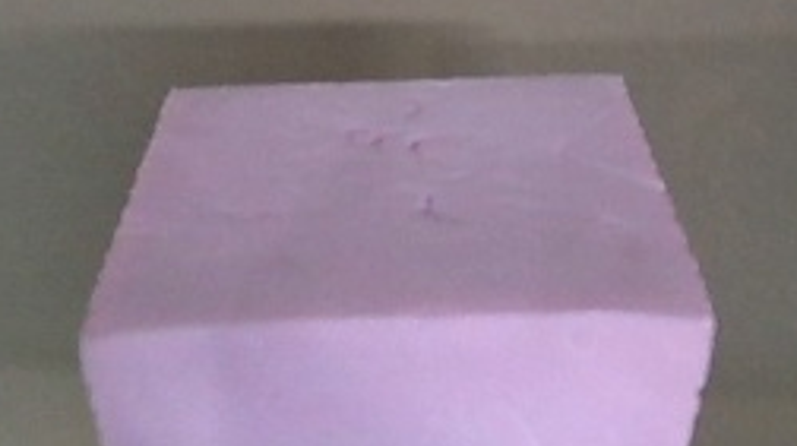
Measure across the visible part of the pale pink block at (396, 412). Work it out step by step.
Physical size ≈ 6.0 cm
Edges: (98, 423), (698, 402)
Apparent size = √((698 - 98)² + (423 - 402)²) = 600 px
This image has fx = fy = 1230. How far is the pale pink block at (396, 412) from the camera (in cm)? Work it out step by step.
Depth = focal length × physical size / apparent size = 1230 × 6.0 / 600 = 12.3 cm
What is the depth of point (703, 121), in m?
0.23
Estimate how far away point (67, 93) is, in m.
0.23
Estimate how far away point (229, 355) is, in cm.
11.7
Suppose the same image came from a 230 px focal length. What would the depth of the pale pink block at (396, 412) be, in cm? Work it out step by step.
Depth = focal length × physical size / apparent size = 230 × 6.0 / 600 = 2.3 cm
